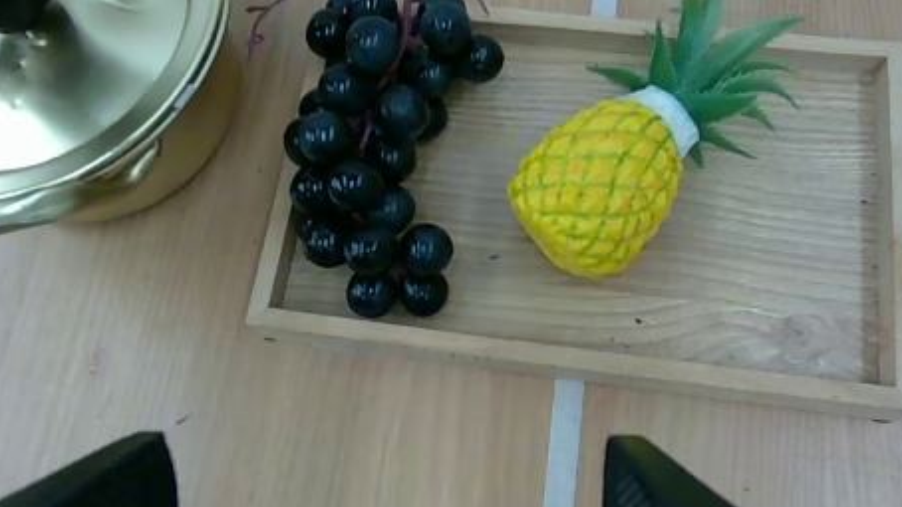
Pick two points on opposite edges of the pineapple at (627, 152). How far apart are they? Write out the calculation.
Actual span ≈ 12.8 cm
Edge pixels: (532, 240), (771, 20)
Span in pixels = √((771 − 532)² + (240 − 20)²) = 325 px
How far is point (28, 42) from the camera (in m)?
0.301
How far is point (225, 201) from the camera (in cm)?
35.7
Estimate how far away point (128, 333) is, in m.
0.340
